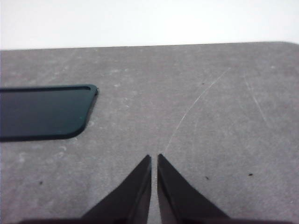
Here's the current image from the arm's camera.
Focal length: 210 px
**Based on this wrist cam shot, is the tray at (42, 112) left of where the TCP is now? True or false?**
true

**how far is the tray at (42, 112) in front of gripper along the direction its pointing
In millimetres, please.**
236 millimetres

